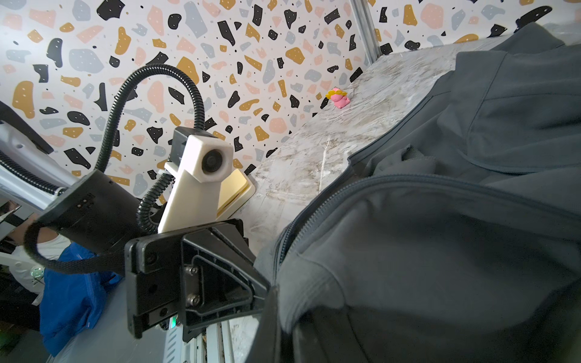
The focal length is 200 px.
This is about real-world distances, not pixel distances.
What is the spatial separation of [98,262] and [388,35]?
0.84 meters

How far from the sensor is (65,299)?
535mm

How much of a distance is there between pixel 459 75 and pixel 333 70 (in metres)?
0.48

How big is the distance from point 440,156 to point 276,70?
0.52 m

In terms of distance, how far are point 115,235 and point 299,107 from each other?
61.8 cm

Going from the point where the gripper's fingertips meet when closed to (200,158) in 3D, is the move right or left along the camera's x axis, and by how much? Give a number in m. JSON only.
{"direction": "left", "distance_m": 0.063}

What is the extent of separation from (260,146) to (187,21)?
366mm

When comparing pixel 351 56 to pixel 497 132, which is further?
pixel 351 56

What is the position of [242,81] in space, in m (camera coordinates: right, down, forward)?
(-0.131, -0.279, 0.613)

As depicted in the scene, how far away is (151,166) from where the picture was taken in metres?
0.60

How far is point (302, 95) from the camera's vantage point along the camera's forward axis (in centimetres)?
69.0

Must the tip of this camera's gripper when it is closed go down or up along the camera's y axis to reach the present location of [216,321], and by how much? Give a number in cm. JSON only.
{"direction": "down", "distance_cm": 4.2}

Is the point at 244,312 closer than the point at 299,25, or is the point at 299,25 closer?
the point at 244,312

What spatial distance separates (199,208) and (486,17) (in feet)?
2.18

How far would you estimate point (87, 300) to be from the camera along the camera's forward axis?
0.55m

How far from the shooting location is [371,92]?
0.55 metres

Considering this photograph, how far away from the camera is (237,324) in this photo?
29.9 centimetres

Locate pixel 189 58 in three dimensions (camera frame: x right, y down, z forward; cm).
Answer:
(-26.0, -30.9, 55.0)

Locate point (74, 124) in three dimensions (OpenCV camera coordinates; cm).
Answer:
(-52.8, -13.0, 50.6)

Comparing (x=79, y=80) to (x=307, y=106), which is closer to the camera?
(x=79, y=80)

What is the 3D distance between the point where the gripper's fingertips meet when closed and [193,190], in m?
0.12

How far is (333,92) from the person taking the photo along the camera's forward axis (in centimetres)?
54.8

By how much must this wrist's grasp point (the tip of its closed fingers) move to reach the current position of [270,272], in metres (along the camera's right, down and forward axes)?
(-0.009, 0.003, 0.032)

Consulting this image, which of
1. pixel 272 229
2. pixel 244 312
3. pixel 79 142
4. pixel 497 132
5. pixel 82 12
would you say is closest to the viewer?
pixel 244 312

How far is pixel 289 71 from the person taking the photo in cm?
65.1

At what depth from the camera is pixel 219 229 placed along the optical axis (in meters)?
0.17

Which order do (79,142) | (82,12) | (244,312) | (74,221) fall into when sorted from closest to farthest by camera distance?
(244,312)
(74,221)
(82,12)
(79,142)
